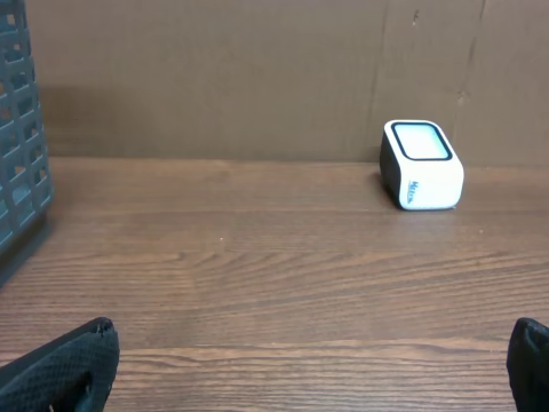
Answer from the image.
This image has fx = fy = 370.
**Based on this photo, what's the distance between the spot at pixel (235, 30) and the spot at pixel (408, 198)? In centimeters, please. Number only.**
34.4

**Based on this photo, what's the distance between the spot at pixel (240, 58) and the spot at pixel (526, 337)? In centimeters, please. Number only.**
55.4

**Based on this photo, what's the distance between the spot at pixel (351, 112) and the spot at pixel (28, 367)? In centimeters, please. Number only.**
57.7

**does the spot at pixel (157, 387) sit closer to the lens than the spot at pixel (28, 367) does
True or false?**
false

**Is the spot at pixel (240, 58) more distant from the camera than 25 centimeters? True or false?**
true

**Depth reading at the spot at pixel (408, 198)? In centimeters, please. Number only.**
47.5

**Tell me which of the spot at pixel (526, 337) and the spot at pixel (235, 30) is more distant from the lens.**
spot at pixel (235, 30)

